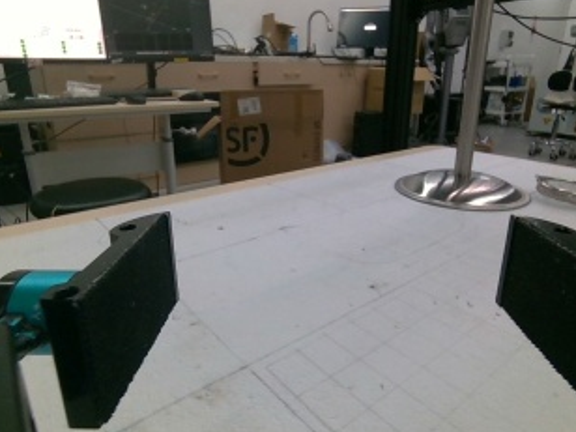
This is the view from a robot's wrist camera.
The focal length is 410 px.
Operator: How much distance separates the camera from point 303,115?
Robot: Maybe 1.98 m.
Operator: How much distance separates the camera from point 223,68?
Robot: Maybe 2.62 m.
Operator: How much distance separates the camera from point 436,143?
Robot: Maybe 3.61 m.
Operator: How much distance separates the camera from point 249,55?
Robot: Maybe 2.77 m.
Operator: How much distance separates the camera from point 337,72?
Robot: Maybe 3.15 m.
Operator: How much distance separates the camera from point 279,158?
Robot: Maybe 2.02 m.
